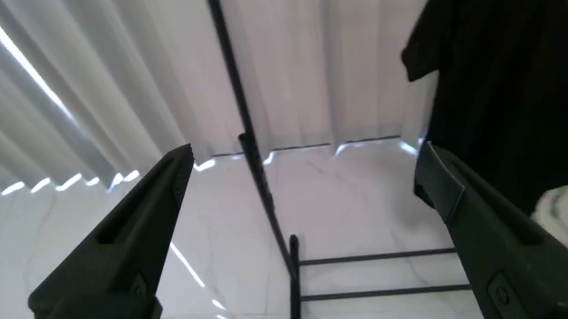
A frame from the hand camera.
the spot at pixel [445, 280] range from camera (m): 1.07
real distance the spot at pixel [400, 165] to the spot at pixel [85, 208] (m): 1.71
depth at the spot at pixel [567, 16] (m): 0.48
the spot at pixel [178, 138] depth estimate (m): 1.60
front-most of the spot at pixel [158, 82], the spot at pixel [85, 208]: spot at pixel [158, 82]
